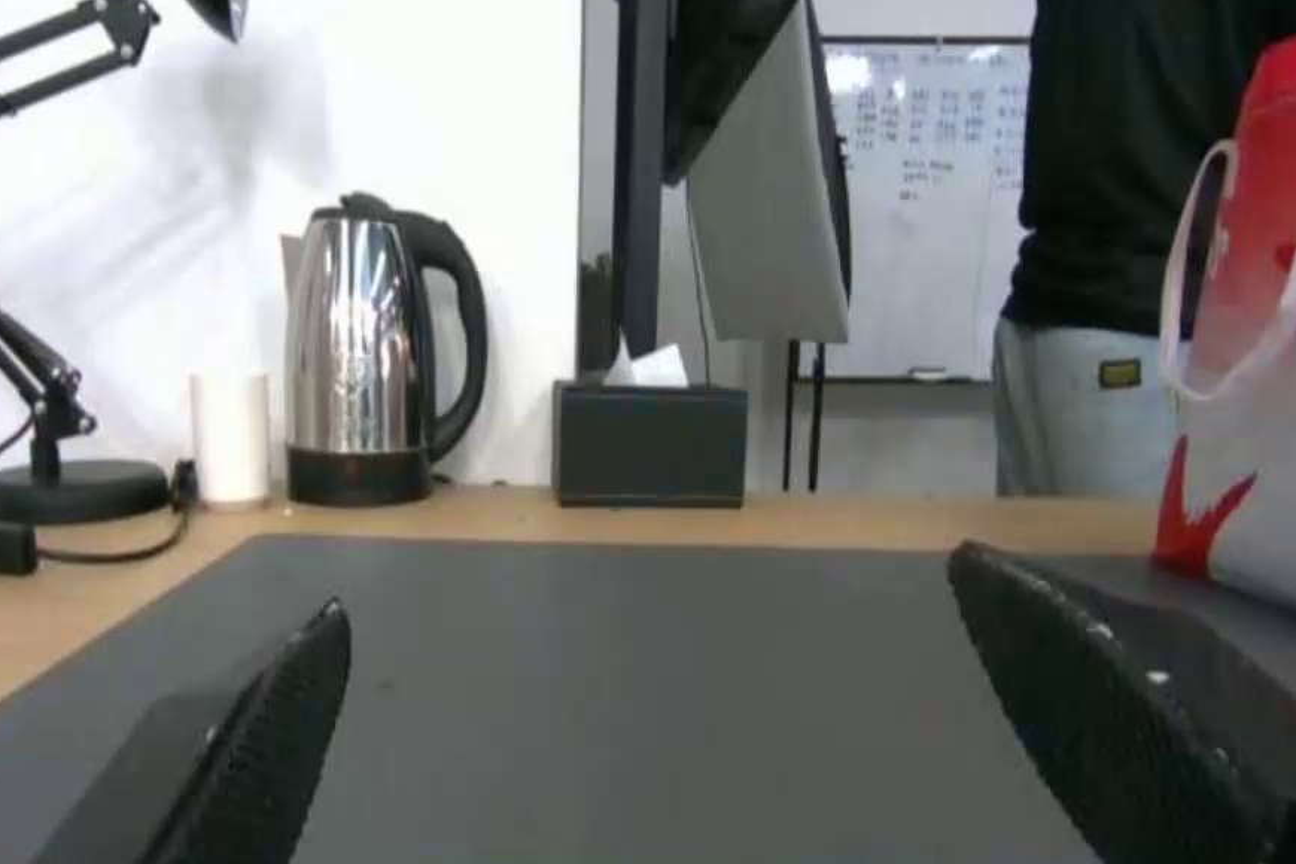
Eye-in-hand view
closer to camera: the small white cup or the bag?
The bag.
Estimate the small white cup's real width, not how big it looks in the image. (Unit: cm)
Roughly 6.5 cm.
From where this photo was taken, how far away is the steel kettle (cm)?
Roughly 70.3 cm.
